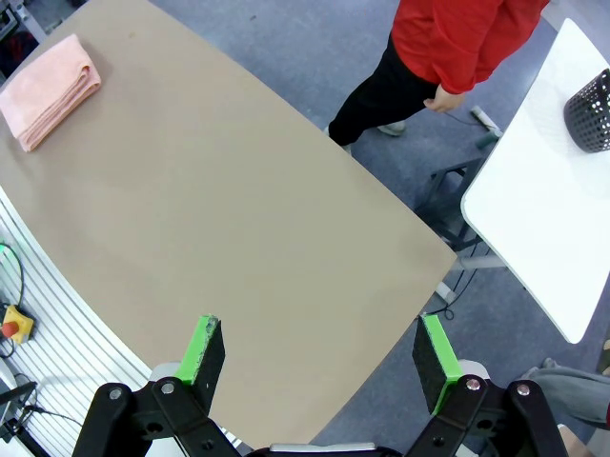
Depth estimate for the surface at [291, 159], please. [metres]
0.697 m

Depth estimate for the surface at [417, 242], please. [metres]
0.715 m

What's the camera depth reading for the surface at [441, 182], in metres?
1.674 m

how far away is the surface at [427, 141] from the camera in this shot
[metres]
1.755 m

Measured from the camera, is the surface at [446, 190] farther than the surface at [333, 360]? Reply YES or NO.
YES

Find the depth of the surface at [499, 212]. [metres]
0.770 m

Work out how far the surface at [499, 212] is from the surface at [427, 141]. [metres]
1.098 m

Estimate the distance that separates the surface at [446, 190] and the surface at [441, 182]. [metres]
0.051 m

